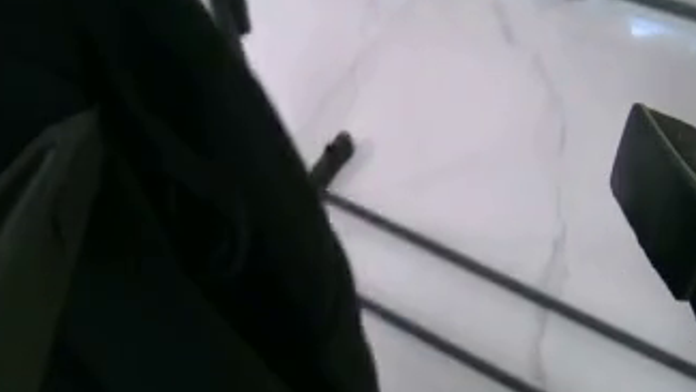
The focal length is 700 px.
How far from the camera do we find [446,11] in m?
1.50

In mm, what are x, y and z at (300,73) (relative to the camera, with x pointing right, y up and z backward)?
(-101, 257, -1444)

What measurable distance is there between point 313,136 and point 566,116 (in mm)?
479

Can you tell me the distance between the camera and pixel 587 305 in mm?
1120

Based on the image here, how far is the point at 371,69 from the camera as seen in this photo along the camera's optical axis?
143.2 centimetres

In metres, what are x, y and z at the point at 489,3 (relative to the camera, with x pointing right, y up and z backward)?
(0.305, 0.418, -1.497)

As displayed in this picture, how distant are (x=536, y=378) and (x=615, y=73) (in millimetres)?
637

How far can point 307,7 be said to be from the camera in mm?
1551

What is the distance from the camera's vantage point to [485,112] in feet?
4.41

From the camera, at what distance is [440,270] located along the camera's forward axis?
3.843 ft

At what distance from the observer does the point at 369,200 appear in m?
1.26

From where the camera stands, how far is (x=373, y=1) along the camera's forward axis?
1.54 metres

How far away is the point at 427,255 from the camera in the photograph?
46.75 inches

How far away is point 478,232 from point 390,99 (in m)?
0.34

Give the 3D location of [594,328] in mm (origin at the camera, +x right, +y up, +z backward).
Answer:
(373, -200, -1092)

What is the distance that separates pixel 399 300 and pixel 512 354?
192 mm
